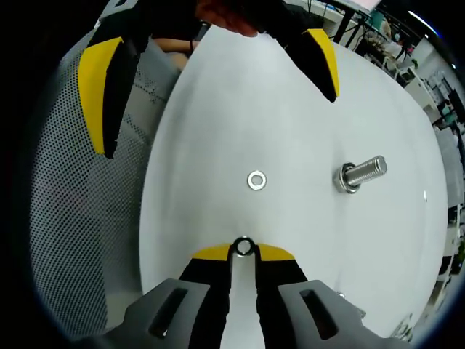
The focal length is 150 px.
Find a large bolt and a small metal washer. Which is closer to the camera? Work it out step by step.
Large bolt: pixel (349, 176), depth: about 13.3 cm
Small metal washer: pixel (257, 174), depth: about 15.5 cm
Compare the depths: 13.3 < 15.5
Closer to the camera: large bolt
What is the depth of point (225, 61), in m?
0.20
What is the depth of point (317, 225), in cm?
14.4
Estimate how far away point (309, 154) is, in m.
0.16
